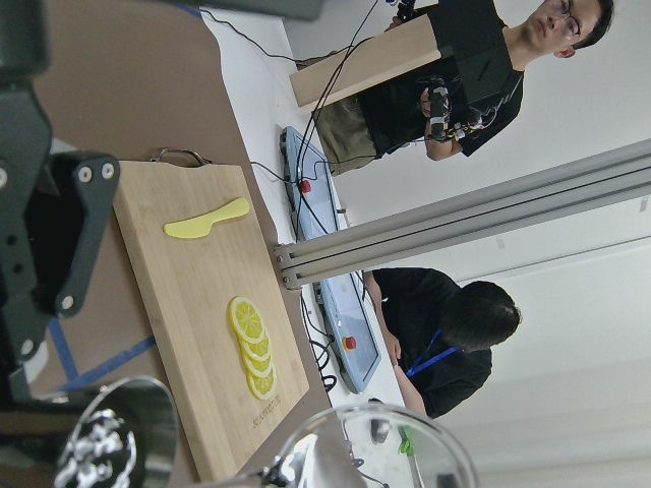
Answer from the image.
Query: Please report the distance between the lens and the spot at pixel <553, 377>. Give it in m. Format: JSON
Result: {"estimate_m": 2.5}
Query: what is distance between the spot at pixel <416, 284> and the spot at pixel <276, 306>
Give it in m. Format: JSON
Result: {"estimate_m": 1.1}
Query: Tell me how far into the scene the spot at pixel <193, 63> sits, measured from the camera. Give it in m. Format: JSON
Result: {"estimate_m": 0.6}
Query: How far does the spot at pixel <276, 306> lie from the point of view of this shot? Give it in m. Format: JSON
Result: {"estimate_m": 0.6}
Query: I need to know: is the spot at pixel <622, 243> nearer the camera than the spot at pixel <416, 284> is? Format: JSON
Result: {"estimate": false}
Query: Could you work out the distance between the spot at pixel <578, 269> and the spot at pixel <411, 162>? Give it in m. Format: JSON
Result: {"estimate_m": 1.0}
